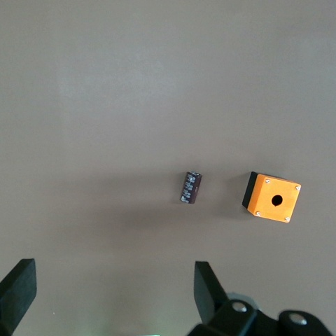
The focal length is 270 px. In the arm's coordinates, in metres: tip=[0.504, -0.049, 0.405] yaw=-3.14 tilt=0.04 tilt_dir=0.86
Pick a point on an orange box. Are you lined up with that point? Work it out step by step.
Orange box: at (272, 197)
Where the gripper would land: (134, 168)
Offset right in the image ≈ 0.264 m
Offset up in the image ≈ -0.048 m
Image right, in the arm's axes = (cos(yaw), sin(yaw)) = (cos(-3.14), sin(-3.14)) = (-1.000, -0.002)
Image up, in the arm's axes = (-sin(yaw), cos(yaw)) = (0.002, -1.000)
Move = offset right × image right + offset up × image up = 0.264 × (-1.000, -0.002) + (-0.048) × (0.002, -1.000) = (-0.264, 0.047) m
Target = tip + move = (0.504, -0.049) + (-0.264, 0.047) = (0.240, -0.002) m
Distance to move = √((-0.264)² + 0.047²) = 0.268 m
Lined up (within 0.02 m)? 0.268 ≥ 0.02, so no
